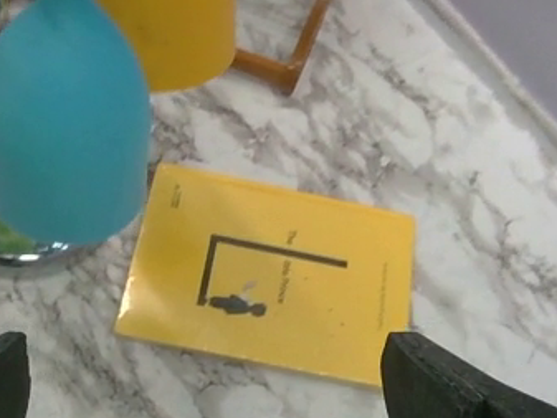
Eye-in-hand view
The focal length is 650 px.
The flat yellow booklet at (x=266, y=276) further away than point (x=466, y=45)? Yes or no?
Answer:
no
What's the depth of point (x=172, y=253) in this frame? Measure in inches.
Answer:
19.5 inches
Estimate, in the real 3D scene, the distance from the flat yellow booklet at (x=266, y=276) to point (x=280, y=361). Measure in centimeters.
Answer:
6.6 centimeters
